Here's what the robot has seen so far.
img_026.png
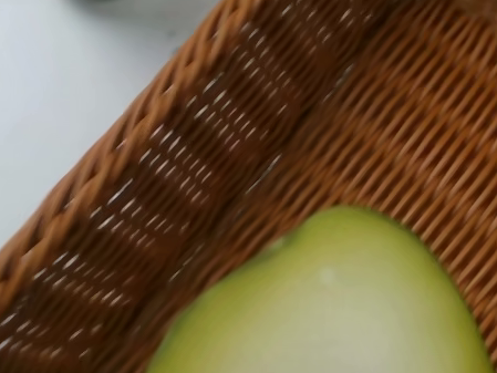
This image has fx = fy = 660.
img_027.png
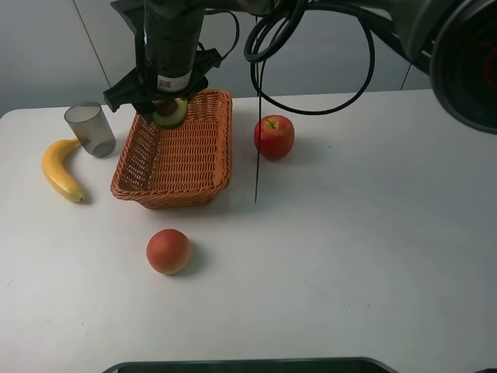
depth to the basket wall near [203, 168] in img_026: 248mm
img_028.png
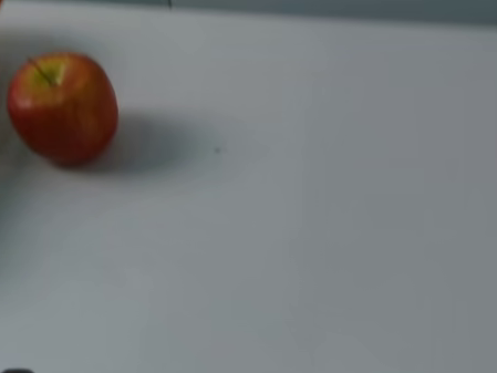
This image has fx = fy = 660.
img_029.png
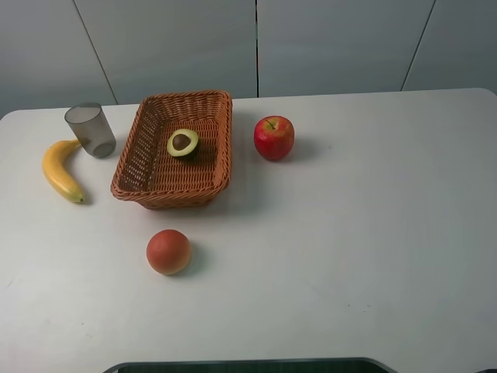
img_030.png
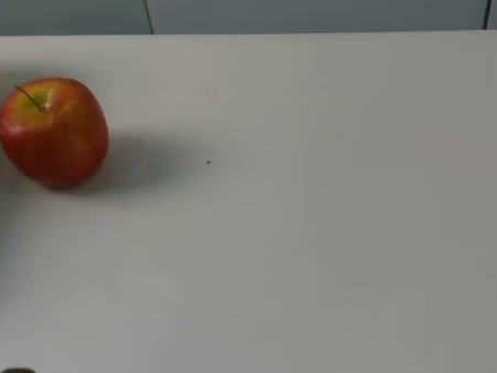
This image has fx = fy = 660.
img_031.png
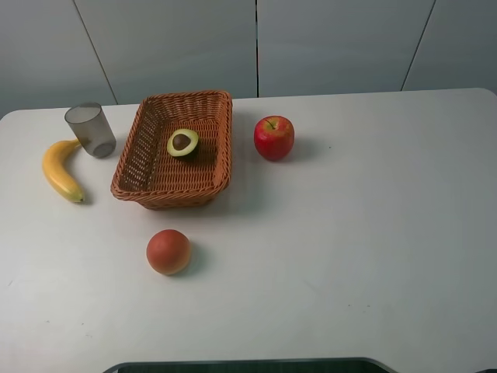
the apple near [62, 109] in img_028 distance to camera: 496mm
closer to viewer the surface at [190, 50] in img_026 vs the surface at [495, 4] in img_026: The surface at [190, 50] in img_026
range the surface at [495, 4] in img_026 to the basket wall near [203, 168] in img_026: 134mm
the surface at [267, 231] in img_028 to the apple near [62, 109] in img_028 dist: 173mm
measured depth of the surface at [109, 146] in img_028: 560mm
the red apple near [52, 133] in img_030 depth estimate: 498mm
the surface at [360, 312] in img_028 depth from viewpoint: 434mm
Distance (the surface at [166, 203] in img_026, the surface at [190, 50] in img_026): 55mm
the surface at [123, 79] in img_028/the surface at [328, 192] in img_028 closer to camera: The surface at [328, 192] in img_028
